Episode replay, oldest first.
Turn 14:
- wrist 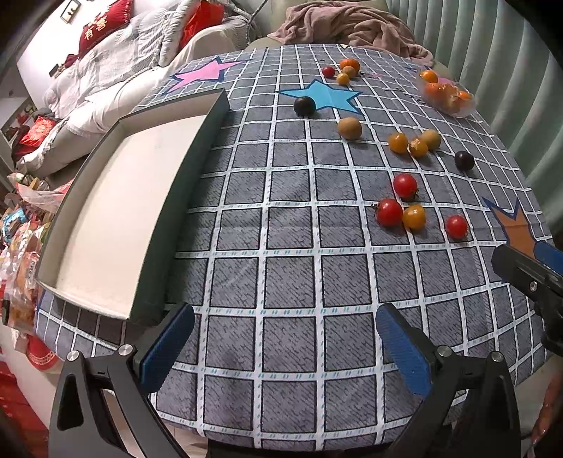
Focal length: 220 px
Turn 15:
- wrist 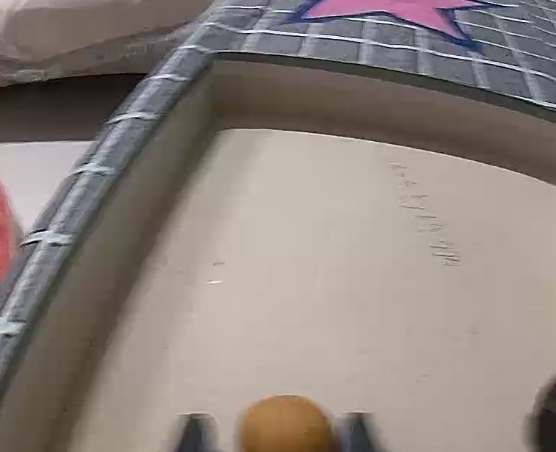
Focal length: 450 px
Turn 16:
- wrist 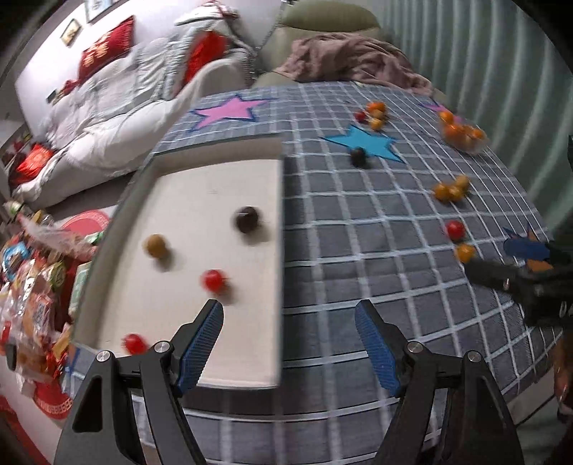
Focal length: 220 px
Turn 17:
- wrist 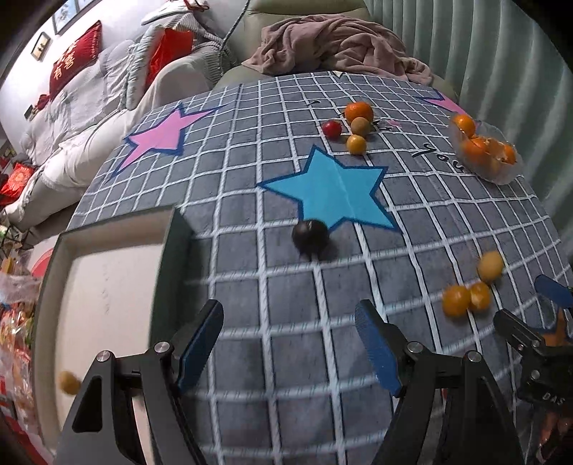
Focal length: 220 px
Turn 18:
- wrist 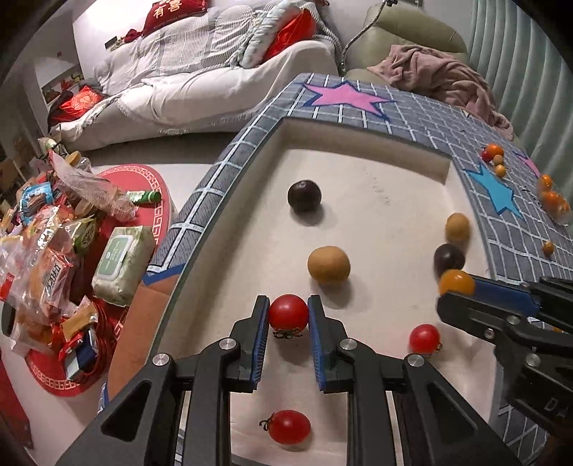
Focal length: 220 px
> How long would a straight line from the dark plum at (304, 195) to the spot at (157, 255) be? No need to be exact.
approx. 13cm
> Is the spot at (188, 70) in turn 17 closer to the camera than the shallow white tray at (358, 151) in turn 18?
no
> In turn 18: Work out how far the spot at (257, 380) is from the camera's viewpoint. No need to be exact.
approx. 7cm
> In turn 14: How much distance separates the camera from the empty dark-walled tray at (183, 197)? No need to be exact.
approx. 17cm
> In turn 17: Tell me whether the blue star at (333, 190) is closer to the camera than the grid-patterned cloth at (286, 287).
no
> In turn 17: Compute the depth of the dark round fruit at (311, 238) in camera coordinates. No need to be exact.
approx. 15cm
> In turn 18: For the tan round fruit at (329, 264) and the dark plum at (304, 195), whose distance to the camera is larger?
the dark plum
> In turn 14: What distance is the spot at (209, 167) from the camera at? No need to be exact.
approx. 21cm
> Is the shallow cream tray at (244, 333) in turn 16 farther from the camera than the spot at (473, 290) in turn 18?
yes
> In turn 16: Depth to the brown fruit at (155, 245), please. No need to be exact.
approx. 19cm
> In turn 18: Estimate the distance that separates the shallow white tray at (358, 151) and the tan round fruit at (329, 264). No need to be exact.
approx. 16cm
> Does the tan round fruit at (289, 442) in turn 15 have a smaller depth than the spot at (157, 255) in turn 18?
yes
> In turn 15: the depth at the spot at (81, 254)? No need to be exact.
approx. 13cm
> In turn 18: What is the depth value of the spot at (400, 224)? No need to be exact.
approx. 17cm
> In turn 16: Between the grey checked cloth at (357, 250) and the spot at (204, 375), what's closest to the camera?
the spot at (204, 375)
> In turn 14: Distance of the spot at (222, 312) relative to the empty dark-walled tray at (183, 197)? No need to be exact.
approx. 10cm
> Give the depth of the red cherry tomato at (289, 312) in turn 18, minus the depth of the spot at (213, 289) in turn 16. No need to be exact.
-6cm
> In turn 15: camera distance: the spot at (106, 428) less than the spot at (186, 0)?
yes
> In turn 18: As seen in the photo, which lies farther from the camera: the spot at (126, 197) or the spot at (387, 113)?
the spot at (126, 197)
